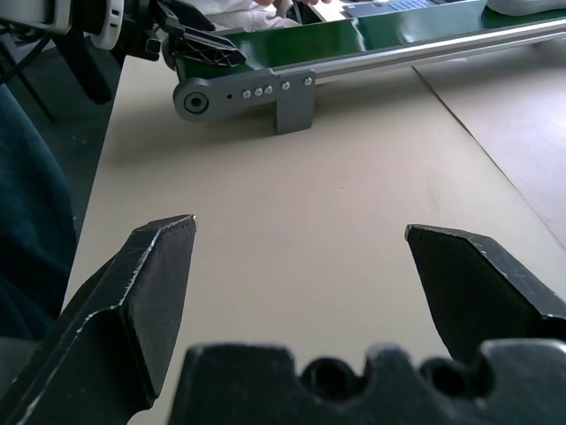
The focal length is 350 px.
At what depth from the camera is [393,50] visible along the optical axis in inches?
14.40

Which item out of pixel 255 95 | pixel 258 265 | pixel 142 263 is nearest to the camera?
pixel 142 263

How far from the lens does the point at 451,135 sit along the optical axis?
379 mm

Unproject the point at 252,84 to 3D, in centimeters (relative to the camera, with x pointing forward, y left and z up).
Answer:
(31.9, 2.4, 11.6)

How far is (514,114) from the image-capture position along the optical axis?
1.321 ft

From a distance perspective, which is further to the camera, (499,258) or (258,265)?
(258,265)

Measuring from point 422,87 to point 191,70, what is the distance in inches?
11.36

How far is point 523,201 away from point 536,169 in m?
0.054

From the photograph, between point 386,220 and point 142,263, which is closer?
point 142,263

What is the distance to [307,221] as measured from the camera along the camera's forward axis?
0.295 metres

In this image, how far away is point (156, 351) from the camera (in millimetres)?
69

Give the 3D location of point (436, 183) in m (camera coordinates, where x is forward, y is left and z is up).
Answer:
(0.329, -0.148, 0.026)

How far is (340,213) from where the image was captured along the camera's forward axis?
0.989ft

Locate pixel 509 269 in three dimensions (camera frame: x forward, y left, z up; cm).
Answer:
(6.7, -4.5, -1.1)

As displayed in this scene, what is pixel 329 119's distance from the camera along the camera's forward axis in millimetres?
390

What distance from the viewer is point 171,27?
29.2cm

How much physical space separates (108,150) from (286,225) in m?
0.202

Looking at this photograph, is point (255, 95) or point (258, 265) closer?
point (258, 265)

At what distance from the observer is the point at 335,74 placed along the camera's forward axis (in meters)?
0.355

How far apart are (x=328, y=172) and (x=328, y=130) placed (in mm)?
65

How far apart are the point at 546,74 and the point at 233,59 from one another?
0.419m

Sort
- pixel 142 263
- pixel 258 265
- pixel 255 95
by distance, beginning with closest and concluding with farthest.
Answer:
pixel 142 263
pixel 258 265
pixel 255 95

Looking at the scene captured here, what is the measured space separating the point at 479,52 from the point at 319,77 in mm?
215
